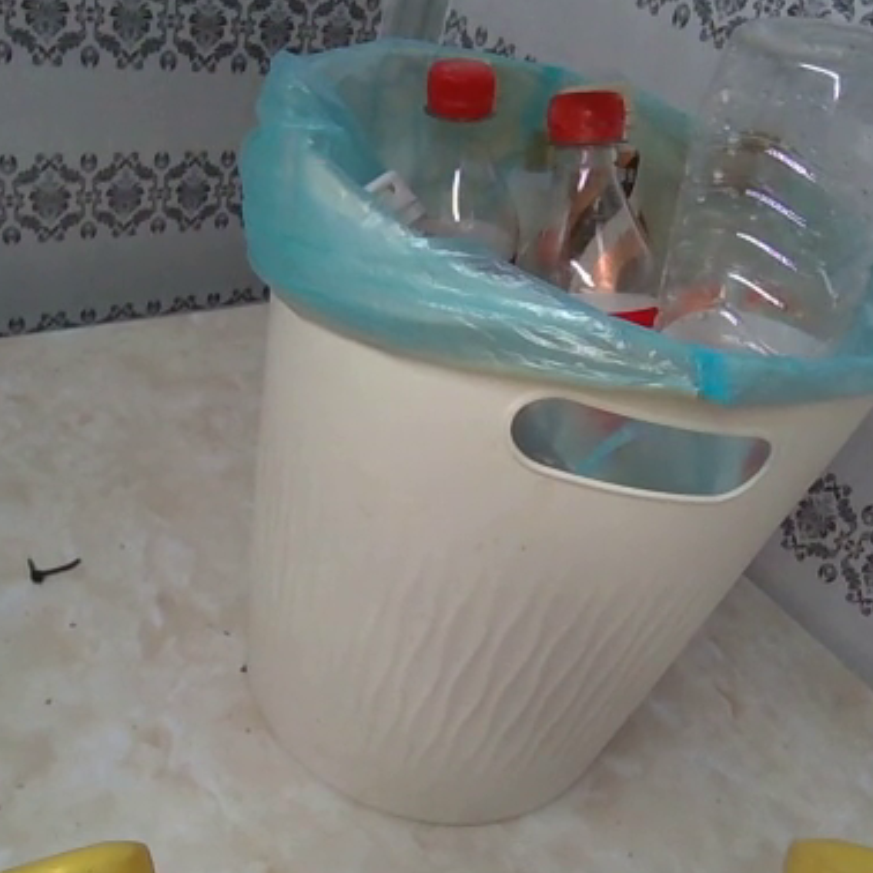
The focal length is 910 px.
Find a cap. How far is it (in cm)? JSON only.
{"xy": [460, 84], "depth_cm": 36.9}
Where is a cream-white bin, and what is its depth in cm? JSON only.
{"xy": [467, 613], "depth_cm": 34.9}
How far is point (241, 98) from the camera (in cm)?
73.6
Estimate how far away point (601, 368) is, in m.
0.26
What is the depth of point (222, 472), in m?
0.62
